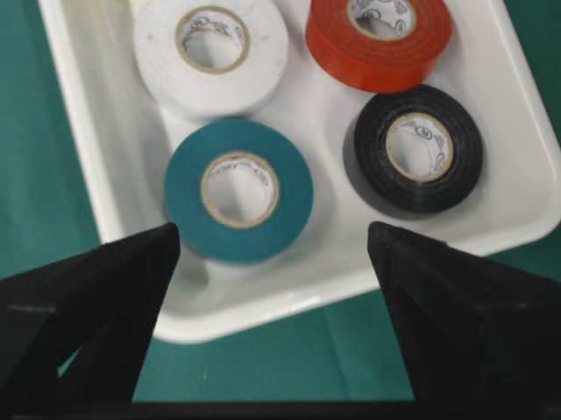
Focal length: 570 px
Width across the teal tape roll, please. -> 2.8in
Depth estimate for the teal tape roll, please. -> 10.9in
